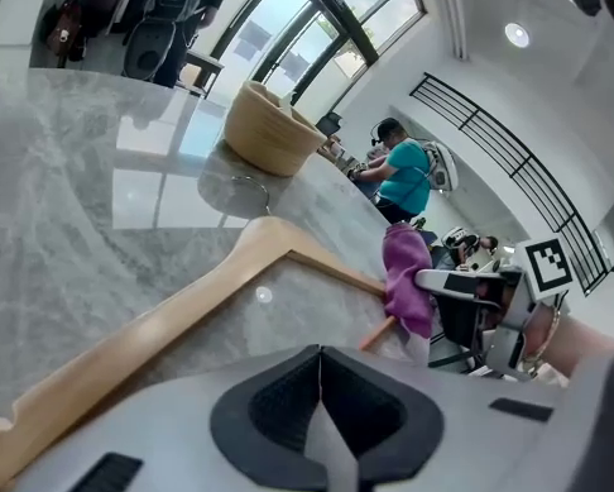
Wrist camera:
**Question:** Camera-to-surface at (174, 211) range? I need it in millimeters.
**Answer:** 135 mm

**Question:** Camera-to-surface at (298, 314) range? I need it in millimeters.
**Answer:** 148 mm

**Question:** Camera-to-surface at (324, 119) range? I need it in millimeters.
**Answer:** 3071 mm

